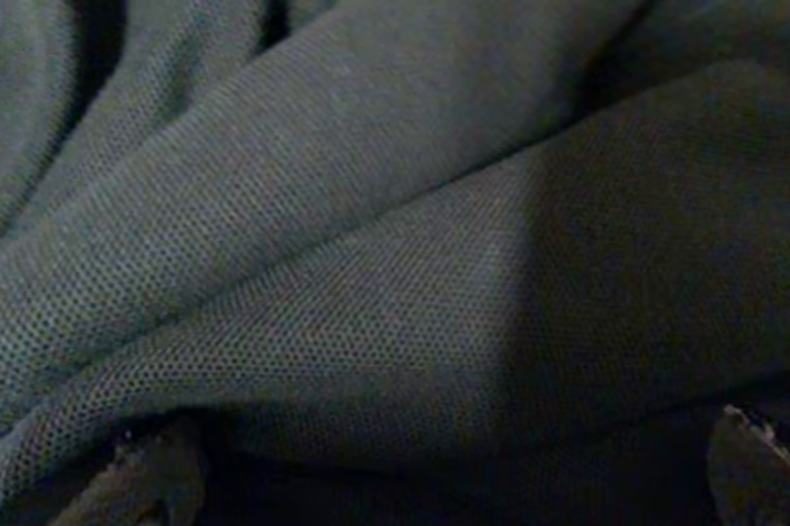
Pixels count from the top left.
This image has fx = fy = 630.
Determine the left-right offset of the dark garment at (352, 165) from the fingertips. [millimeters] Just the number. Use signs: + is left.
15
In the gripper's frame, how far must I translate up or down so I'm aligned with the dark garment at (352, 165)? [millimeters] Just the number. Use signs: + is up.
39
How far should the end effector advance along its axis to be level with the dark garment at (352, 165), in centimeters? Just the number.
1.5
